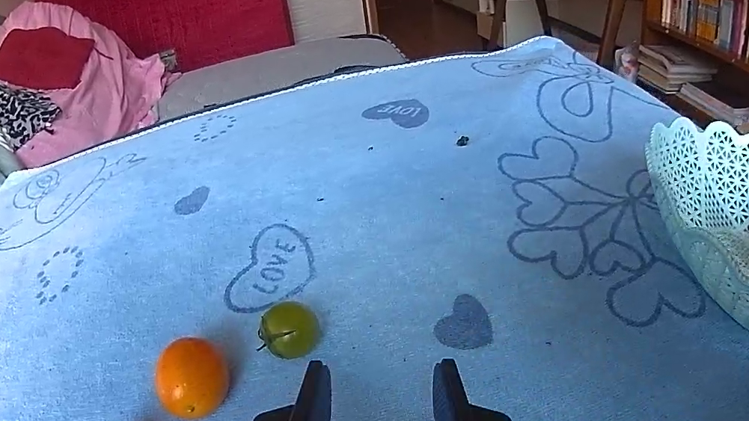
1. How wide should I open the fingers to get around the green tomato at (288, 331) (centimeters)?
2.9 centimeters
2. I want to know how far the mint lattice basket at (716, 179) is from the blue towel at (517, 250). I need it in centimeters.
16.7 centimeters
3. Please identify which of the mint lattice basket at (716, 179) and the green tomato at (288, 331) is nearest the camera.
The green tomato
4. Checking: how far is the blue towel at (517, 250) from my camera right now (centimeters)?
27.2 centimeters
